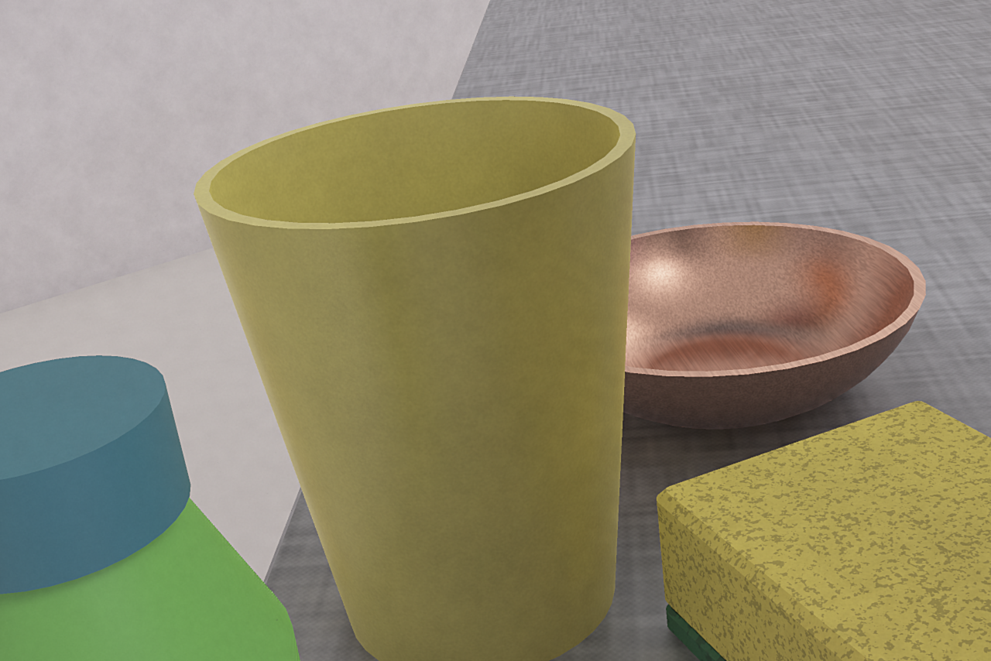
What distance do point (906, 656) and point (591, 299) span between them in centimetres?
8.3

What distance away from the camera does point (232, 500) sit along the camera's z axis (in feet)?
6.91

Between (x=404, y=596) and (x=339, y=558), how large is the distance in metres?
0.02

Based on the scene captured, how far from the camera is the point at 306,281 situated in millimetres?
227

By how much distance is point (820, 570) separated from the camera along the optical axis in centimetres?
23.2

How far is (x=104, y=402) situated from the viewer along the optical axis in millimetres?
141

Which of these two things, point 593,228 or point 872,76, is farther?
point 872,76

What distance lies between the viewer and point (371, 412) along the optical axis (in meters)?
0.24

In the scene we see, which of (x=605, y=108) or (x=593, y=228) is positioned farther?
(x=605, y=108)

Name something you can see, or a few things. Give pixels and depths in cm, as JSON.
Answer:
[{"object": "cup", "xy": [445, 358], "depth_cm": 23.0}]

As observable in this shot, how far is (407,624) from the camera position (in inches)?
10.47

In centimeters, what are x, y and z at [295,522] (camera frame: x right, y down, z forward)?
(-5.3, 5.0, 33.9)

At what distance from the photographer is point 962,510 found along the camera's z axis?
244 millimetres

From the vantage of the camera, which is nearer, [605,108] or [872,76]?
[605,108]

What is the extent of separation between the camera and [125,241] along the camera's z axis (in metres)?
3.21

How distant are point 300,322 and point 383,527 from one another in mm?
47

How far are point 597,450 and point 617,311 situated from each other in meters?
0.03

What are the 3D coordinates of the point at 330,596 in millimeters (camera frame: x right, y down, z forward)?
(-39, 63, 305)
